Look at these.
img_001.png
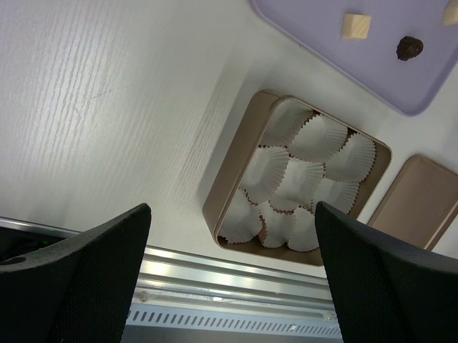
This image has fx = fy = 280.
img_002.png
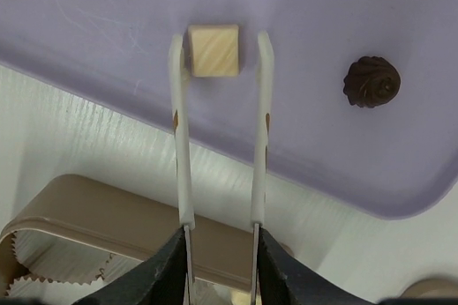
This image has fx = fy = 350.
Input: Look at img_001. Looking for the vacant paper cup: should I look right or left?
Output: Right
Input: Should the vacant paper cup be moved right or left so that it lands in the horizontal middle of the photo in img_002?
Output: Right
